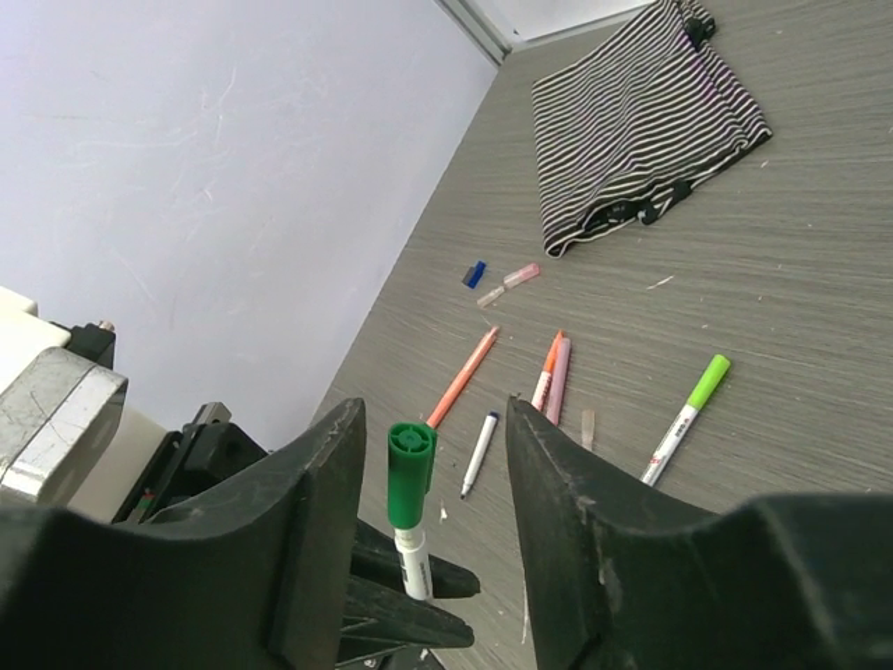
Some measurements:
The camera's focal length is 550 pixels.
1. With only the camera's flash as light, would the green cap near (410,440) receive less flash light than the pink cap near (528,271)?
no
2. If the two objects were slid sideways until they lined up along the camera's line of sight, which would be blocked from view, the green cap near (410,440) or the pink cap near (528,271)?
the pink cap
